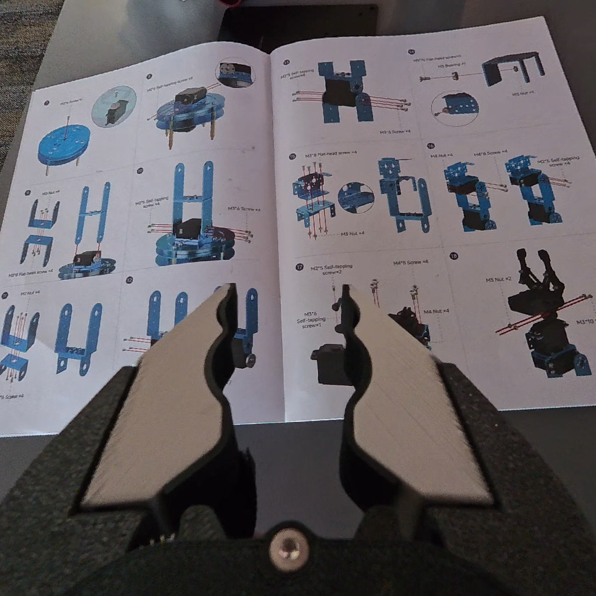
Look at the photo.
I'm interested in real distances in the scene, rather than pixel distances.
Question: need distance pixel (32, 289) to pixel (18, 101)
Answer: approx. 172.1 cm

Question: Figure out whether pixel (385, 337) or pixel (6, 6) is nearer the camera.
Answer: pixel (385, 337)

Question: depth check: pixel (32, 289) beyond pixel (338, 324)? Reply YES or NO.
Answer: YES

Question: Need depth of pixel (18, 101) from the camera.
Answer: approx. 146.4 cm

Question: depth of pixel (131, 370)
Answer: approx. 8.8 cm

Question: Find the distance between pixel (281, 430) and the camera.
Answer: approx. 19.4 cm

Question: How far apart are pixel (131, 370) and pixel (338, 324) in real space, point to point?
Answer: approx. 13.9 cm

